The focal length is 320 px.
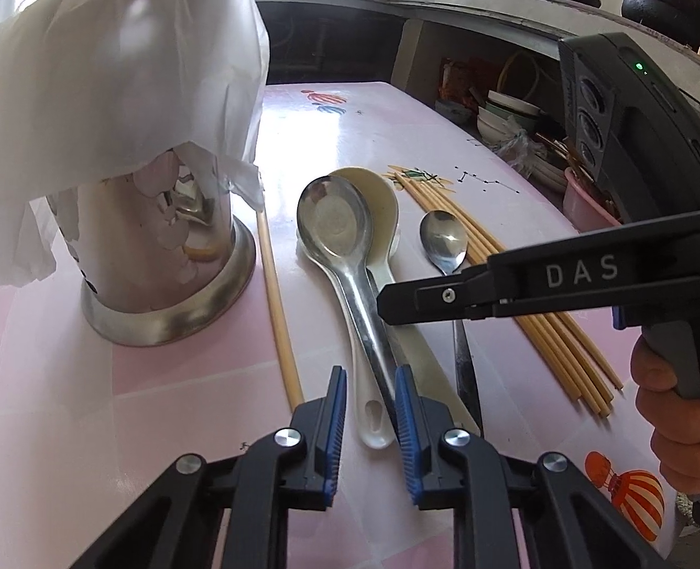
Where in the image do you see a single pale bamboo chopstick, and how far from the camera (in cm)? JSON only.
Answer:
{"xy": [276, 303], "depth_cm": 17.3}

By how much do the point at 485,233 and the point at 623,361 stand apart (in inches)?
6.29

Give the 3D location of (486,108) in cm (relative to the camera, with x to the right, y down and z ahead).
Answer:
(37.1, -49.7, 74.8)

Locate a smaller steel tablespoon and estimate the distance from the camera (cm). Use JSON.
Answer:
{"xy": [444, 240], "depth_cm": 21.8}

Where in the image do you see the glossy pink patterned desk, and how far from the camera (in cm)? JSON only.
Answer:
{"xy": [183, 409], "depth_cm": 12.6}

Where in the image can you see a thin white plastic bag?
(120, 79)

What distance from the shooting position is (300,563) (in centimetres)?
9.0

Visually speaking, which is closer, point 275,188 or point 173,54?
point 173,54

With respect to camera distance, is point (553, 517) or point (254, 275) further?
point (254, 275)

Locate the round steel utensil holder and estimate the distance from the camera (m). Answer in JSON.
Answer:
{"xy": [166, 261], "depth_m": 0.133}

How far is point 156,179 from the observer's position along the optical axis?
10.4 cm

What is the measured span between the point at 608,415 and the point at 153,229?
0.272m

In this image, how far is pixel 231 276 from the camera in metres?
0.174

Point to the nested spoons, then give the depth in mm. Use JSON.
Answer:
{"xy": [335, 218], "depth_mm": 191}

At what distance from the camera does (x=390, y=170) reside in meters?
0.317

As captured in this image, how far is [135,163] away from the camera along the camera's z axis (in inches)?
3.09

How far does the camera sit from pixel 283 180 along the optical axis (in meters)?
0.275

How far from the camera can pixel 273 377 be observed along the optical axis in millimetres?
146

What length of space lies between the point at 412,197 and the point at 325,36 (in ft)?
4.306

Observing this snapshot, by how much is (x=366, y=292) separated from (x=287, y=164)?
0.620 feet

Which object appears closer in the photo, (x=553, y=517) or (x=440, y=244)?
(x=553, y=517)

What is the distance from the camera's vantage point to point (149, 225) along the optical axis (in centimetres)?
11.6

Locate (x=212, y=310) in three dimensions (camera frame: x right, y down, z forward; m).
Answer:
(-0.074, 0.013, 0.162)
